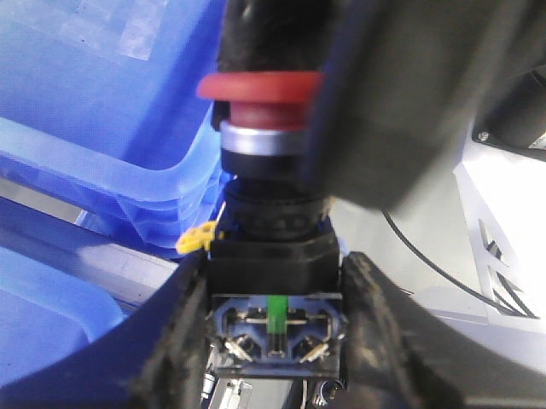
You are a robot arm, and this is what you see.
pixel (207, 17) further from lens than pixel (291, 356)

Yep

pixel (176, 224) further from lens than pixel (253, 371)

Yep

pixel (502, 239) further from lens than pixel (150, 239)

Yep

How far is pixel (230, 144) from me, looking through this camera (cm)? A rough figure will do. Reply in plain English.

About 10cm from the camera.

